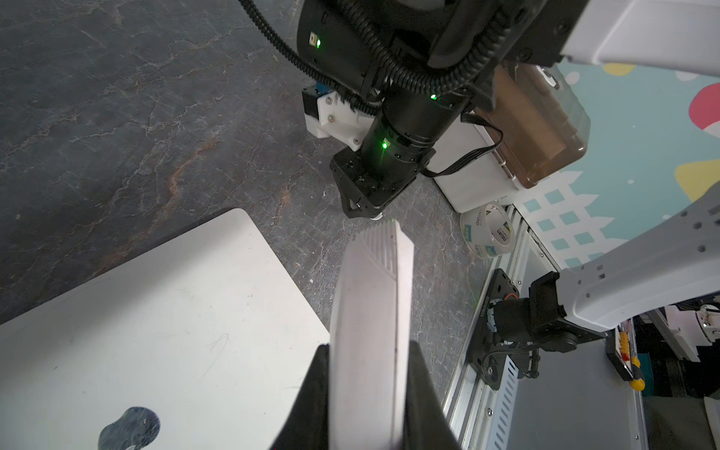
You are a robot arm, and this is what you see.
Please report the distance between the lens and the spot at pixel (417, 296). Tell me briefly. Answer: Seen from the camera, the spot at pixel (417, 296) lies at a depth of 14.9 in.
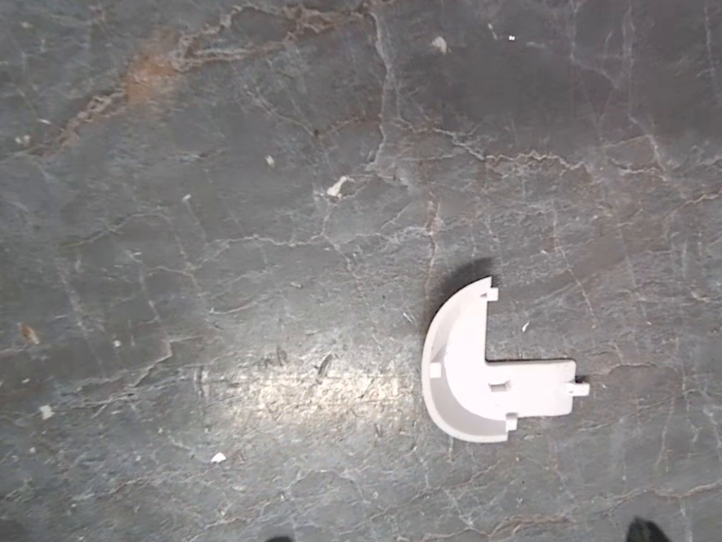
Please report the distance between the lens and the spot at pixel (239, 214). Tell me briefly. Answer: Seen from the camera, the spot at pixel (239, 214) lies at a depth of 6.6 in.
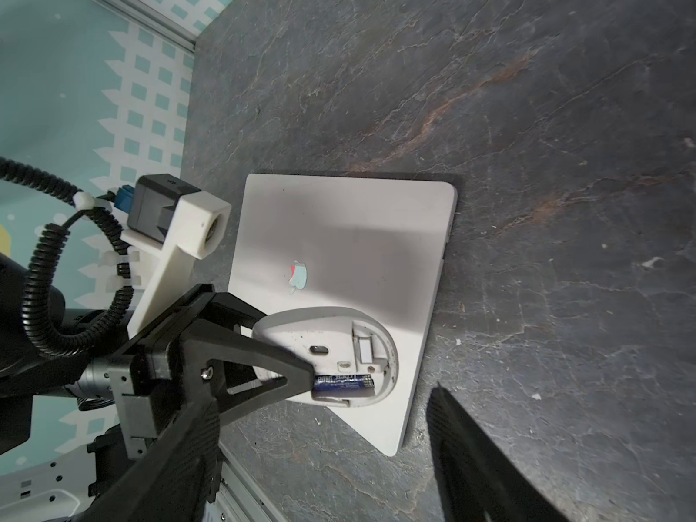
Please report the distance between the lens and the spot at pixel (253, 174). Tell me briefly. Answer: Seen from the camera, the spot at pixel (253, 174) lies at a depth of 17.0 in.
